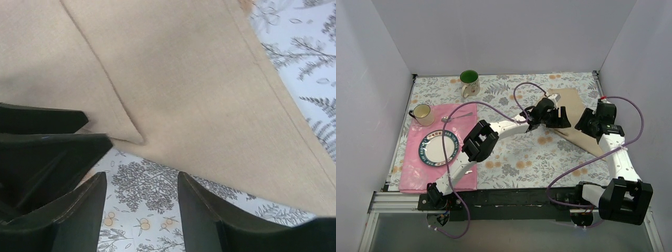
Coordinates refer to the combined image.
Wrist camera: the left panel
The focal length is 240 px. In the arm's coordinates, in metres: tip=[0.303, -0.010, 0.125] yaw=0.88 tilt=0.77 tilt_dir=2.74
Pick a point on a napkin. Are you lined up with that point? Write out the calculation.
Napkin: at (191, 78)
Where the gripper would land, going straight down: (170, 150)
Offset right in the image ≈ 0.021 m
Offset up in the image ≈ 0.074 m
Image right, in the arm's axes = (cos(yaw), sin(yaw)) = (cos(0.88), sin(0.88)) = (0.637, 0.771)
Image up, in the arm's axes = (-sin(yaw), cos(yaw)) = (-0.771, 0.637)
Move = offset right × image right + offset up × image up = 0.021 × (0.637, 0.771) + 0.074 × (-0.771, 0.637) = (-0.044, 0.063) m
Goal = tip + move = (0.303, -0.010) + (-0.044, 0.063) = (0.259, 0.053) m
Distance to move = √((-0.044)² + 0.063²) = 0.077 m
Lined up (within 0.02 m)? 0.077 ≥ 0.02, so no
